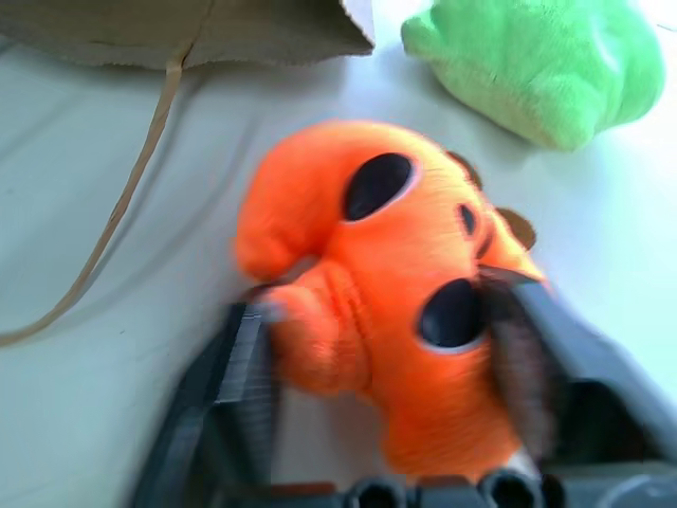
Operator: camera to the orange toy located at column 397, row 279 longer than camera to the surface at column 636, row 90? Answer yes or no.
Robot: no
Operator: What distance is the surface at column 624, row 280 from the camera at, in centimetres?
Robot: 14.2 centimetres
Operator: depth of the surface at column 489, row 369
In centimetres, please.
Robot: 8.4 centimetres
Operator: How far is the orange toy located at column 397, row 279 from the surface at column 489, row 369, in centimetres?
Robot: 2.6 centimetres
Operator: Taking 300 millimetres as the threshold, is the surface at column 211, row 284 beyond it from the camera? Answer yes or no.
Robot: no
